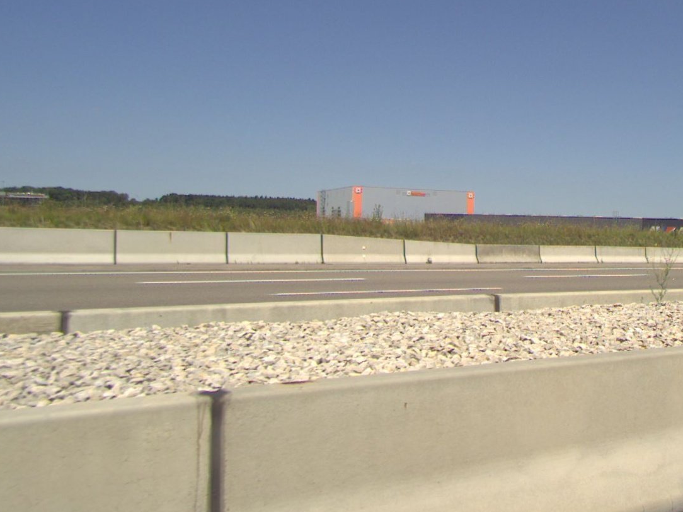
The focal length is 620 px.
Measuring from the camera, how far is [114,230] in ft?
72.4

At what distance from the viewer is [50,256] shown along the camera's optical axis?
21.3 metres

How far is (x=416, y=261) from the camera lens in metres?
24.8

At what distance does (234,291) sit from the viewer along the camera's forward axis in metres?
13.4

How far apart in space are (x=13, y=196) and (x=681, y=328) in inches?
1013

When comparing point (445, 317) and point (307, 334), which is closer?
point (307, 334)

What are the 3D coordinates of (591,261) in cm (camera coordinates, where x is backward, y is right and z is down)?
(-2784, 1180, 28)

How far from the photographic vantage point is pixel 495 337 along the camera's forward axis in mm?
4078

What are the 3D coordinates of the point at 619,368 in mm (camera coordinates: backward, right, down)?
(-3275, 1543, 609)

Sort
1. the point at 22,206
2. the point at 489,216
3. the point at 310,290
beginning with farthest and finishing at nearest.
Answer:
the point at 489,216 → the point at 22,206 → the point at 310,290

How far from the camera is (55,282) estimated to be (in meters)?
15.4

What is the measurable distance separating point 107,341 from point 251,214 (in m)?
23.1

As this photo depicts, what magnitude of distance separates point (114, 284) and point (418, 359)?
12.5m

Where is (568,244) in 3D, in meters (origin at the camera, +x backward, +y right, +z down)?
(-28.76, 10.96, -0.55)

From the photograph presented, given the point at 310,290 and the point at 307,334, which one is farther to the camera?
the point at 310,290

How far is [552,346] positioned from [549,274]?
16.5m

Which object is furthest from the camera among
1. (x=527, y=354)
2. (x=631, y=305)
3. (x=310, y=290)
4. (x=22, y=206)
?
(x=22, y=206)

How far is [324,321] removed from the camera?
4949 millimetres

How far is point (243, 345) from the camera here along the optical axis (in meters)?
3.95

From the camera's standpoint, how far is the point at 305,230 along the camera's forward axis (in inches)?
956

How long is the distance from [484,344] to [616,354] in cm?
87

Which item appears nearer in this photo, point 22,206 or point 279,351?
point 279,351

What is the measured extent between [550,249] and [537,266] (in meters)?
4.98
